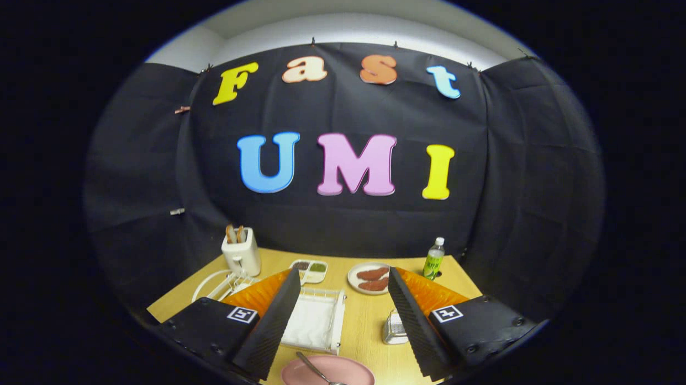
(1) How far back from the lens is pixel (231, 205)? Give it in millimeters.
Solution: Approximately 813 millimeters.
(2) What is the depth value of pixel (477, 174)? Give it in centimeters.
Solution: Pixel (477, 174) sits about 78.9 centimeters away.
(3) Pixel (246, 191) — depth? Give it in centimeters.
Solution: Approximately 79.8 centimeters.
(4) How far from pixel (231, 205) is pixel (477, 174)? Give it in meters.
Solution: Roughly 1.328 meters in a straight line.
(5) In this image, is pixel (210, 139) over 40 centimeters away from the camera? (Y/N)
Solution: Y.
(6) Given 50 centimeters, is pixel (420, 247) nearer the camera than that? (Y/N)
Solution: N.
